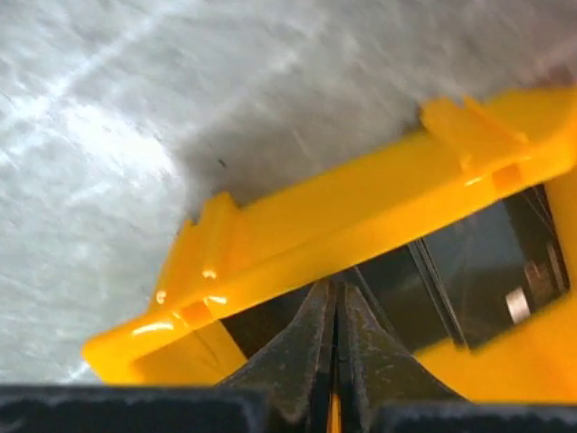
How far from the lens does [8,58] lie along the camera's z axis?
191mm

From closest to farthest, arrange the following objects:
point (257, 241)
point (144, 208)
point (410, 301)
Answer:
point (257, 241), point (144, 208), point (410, 301)

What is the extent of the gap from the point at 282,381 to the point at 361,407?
0.054 ft

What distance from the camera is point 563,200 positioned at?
0.643 ft

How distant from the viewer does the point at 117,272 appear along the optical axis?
23.2 cm

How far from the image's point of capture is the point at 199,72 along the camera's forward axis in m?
0.194

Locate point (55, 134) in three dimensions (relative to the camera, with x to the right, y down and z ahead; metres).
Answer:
(-0.084, -0.030, 0.203)

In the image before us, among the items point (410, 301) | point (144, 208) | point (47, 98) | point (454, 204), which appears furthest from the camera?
point (410, 301)

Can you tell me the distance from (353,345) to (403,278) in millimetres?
141

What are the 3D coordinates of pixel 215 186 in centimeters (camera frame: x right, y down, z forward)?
(-2.8, -1.2, 21.4)

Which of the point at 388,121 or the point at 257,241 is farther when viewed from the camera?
the point at 388,121

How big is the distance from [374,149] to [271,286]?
3.39 inches

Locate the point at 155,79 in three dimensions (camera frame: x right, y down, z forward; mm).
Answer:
(-46, -48, 195)

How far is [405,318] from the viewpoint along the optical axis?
0.796 ft

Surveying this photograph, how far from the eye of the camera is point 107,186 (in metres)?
0.213

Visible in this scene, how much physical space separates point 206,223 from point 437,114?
9.1 centimetres

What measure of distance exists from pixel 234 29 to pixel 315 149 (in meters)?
0.052

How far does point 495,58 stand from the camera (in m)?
0.193

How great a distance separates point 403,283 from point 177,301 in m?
0.118

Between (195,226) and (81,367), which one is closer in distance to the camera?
(195,226)

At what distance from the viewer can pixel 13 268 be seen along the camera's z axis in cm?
22.9

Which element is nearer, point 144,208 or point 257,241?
point 257,241

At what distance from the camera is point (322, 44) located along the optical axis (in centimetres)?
18.9
